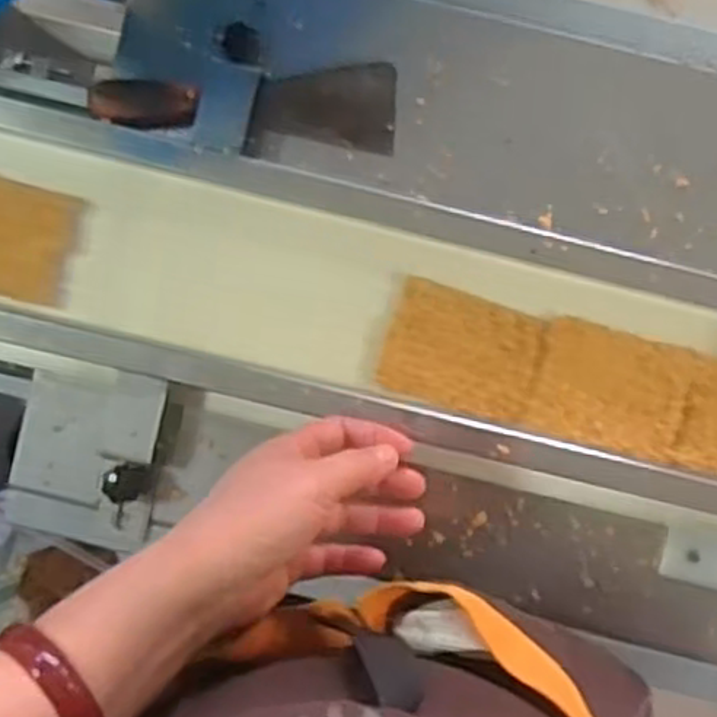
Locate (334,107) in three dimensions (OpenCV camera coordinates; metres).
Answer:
(-0.013, -0.151, 0.575)

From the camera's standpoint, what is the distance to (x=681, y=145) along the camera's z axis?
55.1 centimetres

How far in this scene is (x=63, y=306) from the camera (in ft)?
1.96

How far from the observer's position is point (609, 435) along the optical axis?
551 millimetres

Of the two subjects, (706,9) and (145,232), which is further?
(706,9)

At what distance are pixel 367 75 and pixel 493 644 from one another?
0.34m

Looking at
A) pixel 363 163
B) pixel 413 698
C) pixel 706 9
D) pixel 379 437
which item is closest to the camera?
pixel 413 698

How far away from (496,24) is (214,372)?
0.27m

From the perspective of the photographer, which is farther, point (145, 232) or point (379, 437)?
point (145, 232)

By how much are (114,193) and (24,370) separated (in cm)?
12.8

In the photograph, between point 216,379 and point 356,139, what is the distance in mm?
167

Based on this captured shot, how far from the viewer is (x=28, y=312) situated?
584 mm

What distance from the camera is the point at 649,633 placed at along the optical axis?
21.90 inches

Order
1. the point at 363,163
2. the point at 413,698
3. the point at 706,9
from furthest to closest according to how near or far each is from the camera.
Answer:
the point at 706,9 > the point at 363,163 > the point at 413,698

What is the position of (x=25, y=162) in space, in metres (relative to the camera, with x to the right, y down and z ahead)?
(-0.198, -0.118, 0.597)

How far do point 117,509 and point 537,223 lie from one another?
306 millimetres

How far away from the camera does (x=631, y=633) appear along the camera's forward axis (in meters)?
0.56

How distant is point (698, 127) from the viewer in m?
0.55

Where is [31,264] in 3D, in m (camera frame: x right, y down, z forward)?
(-0.194, -0.057, 0.594)

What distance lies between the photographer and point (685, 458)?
546mm

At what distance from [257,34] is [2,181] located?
0.574 ft

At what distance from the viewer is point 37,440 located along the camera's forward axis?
599 millimetres

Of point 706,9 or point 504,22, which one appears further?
point 706,9
